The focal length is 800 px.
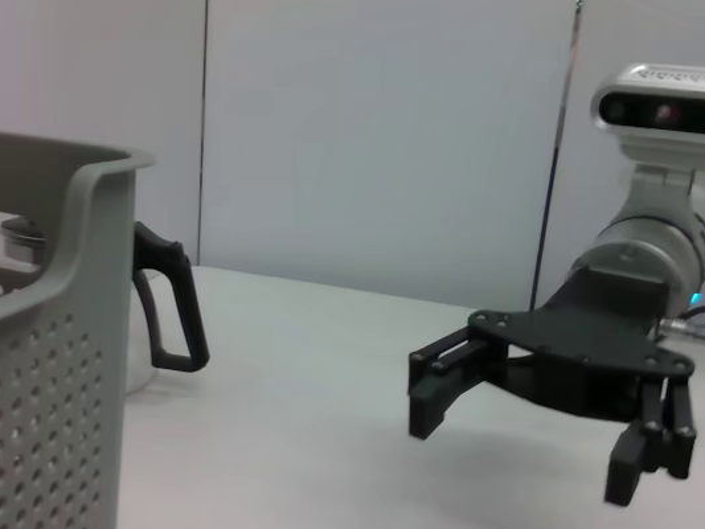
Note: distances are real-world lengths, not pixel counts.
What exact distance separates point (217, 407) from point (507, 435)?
20.0cm

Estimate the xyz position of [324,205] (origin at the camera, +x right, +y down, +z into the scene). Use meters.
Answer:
(-0.032, -0.067, 0.917)

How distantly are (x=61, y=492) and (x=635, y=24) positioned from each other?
0.741m

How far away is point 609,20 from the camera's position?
0.834 metres

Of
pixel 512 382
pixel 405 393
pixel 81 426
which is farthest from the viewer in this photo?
pixel 405 393

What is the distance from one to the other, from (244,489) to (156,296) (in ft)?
1.188

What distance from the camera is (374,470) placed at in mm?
490

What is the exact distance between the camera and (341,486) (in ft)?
1.532

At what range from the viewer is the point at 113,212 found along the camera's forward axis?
0.985ft

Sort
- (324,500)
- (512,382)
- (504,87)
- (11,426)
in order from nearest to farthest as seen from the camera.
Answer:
(11,426), (512,382), (324,500), (504,87)

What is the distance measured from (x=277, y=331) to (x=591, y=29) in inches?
17.66

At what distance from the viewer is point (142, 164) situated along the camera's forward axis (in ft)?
0.994

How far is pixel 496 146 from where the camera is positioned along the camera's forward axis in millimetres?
874

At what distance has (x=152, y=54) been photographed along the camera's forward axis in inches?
32.32

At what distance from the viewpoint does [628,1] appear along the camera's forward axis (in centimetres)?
82.8

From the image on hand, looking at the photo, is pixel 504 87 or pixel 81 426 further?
pixel 504 87

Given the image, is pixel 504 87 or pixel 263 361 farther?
pixel 504 87

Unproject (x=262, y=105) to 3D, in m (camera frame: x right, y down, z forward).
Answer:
(-0.101, -0.179, 0.906)

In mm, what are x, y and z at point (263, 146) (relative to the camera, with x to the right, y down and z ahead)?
(-100, -134, 915)

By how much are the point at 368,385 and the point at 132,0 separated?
43.9 cm

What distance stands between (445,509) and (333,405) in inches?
5.73

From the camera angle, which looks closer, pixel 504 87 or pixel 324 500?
pixel 324 500

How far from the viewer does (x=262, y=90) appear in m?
0.902
